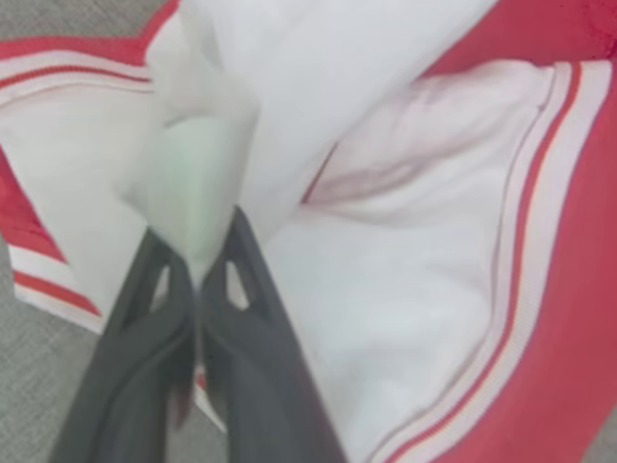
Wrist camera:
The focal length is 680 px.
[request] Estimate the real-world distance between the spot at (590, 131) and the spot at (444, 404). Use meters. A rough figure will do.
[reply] 0.09 m
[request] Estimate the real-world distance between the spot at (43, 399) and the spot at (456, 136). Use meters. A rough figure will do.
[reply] 0.15 m
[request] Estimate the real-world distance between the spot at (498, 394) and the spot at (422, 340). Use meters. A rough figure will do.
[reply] 0.03 m
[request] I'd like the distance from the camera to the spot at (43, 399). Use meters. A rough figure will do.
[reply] 0.20 m
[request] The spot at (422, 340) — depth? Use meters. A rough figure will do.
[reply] 0.20 m
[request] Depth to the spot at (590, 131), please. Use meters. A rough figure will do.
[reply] 0.21 m
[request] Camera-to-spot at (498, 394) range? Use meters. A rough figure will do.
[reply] 0.21 m
